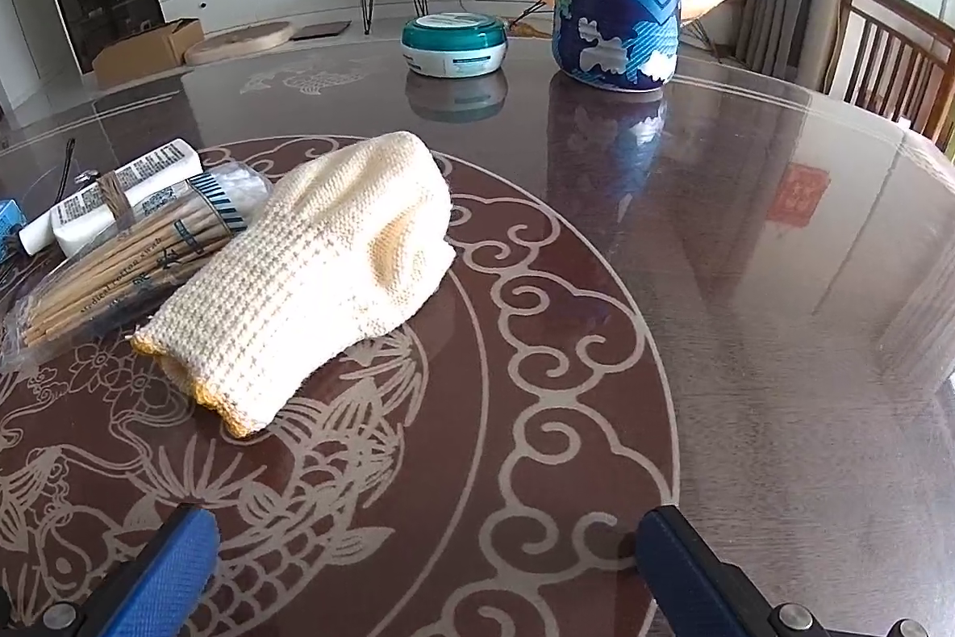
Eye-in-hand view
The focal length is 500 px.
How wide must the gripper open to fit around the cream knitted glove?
5.2 centimetres.
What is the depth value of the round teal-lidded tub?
27.0 centimetres.
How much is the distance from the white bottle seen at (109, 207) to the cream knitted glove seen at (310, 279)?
15.2 centimetres.
